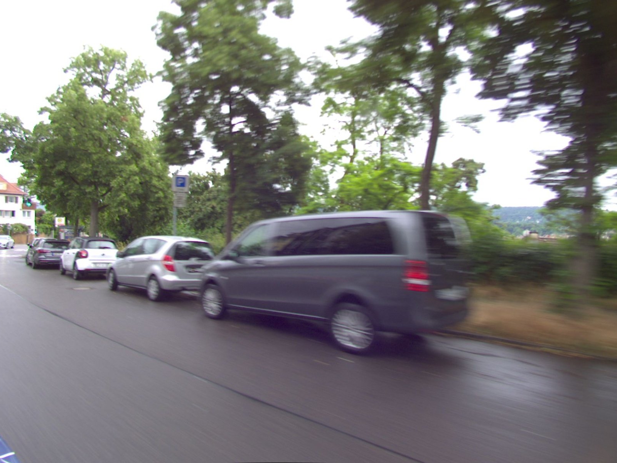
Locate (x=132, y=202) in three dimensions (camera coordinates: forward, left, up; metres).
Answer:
(21.00, 9.89, 1.59)

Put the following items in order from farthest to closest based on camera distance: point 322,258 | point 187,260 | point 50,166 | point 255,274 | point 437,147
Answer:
point 50,166 → point 437,147 → point 187,260 → point 255,274 → point 322,258

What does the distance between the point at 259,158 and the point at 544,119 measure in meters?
6.25

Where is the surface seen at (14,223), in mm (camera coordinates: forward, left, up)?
(73503, 59217, 1558)

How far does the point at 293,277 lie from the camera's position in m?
5.78

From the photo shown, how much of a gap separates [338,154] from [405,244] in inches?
694

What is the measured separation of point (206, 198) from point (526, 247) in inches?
674

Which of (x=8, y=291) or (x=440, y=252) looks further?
(x=8, y=291)

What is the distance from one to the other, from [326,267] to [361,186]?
38.2 ft

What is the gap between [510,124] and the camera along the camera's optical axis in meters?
6.20

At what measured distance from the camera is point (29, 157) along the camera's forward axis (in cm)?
1984

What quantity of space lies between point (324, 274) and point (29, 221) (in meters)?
91.2

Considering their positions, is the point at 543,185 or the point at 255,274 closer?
the point at 255,274

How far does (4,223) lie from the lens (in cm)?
7210

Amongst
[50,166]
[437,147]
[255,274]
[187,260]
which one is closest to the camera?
[255,274]

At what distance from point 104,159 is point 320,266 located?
19.4 metres

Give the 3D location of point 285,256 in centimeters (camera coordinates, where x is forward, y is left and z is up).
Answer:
(609, 38, -38)

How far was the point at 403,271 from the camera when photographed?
4.71 metres

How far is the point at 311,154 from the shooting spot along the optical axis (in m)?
10.3

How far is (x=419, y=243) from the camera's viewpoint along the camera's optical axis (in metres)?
4.63

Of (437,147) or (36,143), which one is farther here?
(36,143)

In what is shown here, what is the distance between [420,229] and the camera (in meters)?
4.67

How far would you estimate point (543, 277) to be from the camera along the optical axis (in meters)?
9.91
